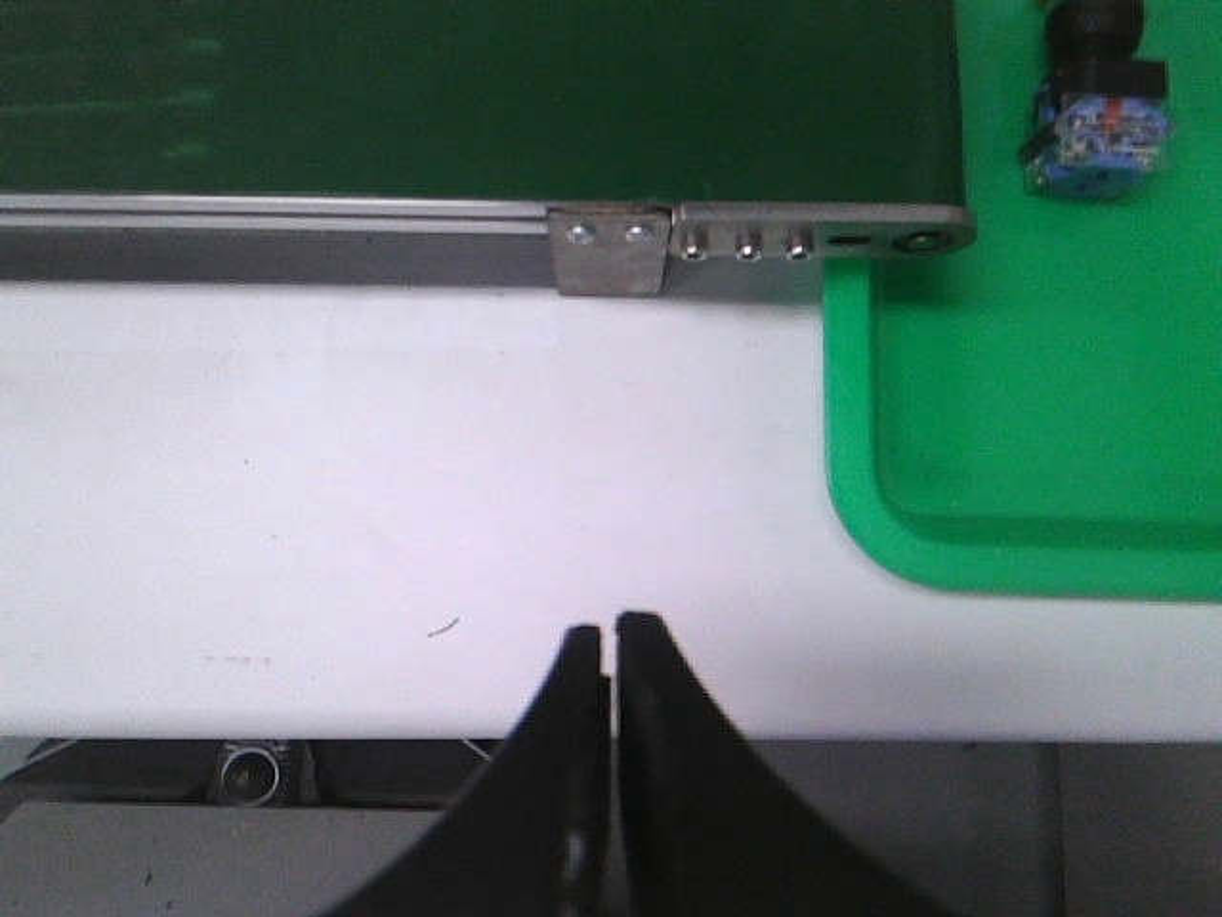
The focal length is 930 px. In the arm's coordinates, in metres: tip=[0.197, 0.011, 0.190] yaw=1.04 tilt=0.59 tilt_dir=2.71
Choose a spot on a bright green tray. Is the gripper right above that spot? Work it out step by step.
Bright green tray: at (1032, 440)
Spot straight below the gripper: (661, 670)
Offset right in the picture ≈ 0.121 m
Offset up in the picture ≈ 0.068 m
Picture right, in the arm's axes = (cos(yaw), sin(yaw)) = (cos(1.04), sin(1.04)) = (0.506, 0.862)
Picture up, in the arm's axes = (-sin(yaw), cos(yaw)) = (-0.862, 0.506)
Move = offset right × picture right + offset up × picture up = 0.121 × (0.506, 0.862) + 0.068 × (-0.862, 0.506) = (0.003, 0.139) m
New position = tip + move = (0.197, 0.011) + (0.003, 0.139) = (0.200, 0.150) m
Length of the move = √(0.003² + 0.139²) = 0.139 m
Lined up (within 0.02 m)? 0.139 ≥ 0.02, so no
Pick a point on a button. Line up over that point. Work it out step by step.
Button: at (1091, 119)
Spot straight below the gripper: (661, 670)
Offset right in the picture ≈ 0.140 m
Offset up in the picture ≈ 0.161 m
Picture right, in the arm's axes = (cos(yaw), sin(yaw)) = (cos(1.04), sin(1.04)) = (0.506, 0.862)
Picture up, in the arm's axes = (-sin(yaw), cos(yaw)) = (-0.862, 0.506)
Move = offset right × picture right + offset up × picture up = 0.140 × (0.506, 0.862) + 0.161 × (-0.862, 0.506) = (-0.068, 0.202) m
New position = tip + move = (0.197, 0.011) + (-0.068, 0.202) = (0.129, 0.213) m
Length of the move = √((-0.068)² + 0.202²) = 0.213 m
Lined up already (within 0.02 m)? 0.213 ≥ 0.02, so no
